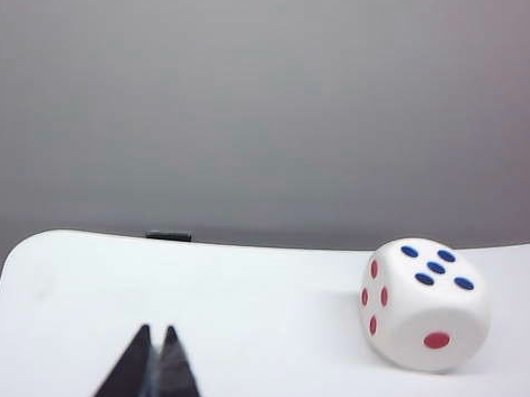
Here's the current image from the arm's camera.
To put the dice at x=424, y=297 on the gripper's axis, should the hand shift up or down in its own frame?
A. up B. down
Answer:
B
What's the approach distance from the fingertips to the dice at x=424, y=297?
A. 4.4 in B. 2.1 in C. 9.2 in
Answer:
C
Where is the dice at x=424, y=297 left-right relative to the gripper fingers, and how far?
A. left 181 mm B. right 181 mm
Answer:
B
